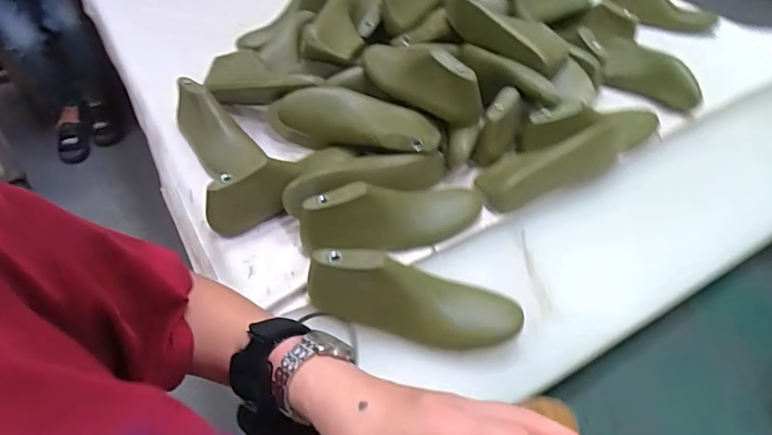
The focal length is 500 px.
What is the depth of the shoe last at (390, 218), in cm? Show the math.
Edges: (299, 219), (480, 212)
Real size ≈ 25.9 cm
Apparent size = √((480 − 299)² + (219 − 212)²) = 181 px
Distance = focal length × real size ÷ apparent size = 500 × 25.9 ÷ 181 = 71.5 cm
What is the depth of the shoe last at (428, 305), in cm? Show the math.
Edges: (309, 266), (520, 331)
Real size ≈ 27.1 cm
Apparent size = √((520 − 309)² + (331 − 266)²) = 221 px
Distance = focal length × real size ÷ apparent size = 500 × 27.1 ÷ 221 = 61.3 cm
